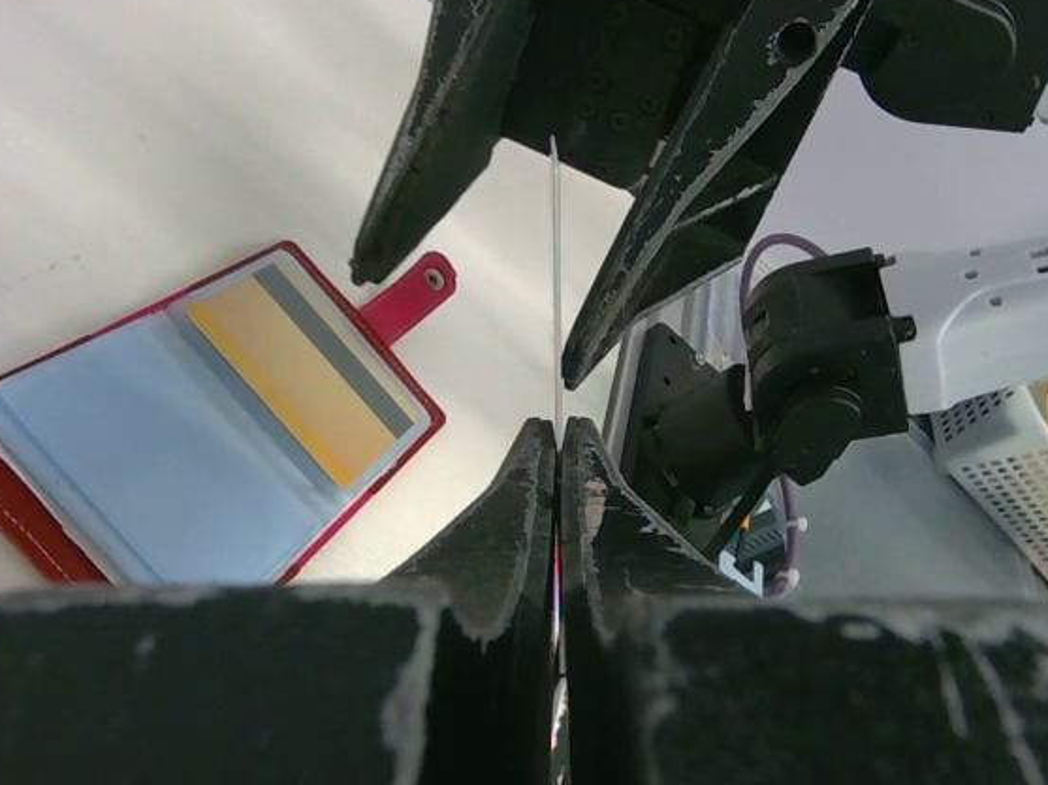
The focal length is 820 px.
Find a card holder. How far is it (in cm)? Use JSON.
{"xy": [168, 456], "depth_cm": 25.4}
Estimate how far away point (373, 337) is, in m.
0.345
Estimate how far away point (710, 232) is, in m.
0.202
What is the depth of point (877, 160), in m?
0.647
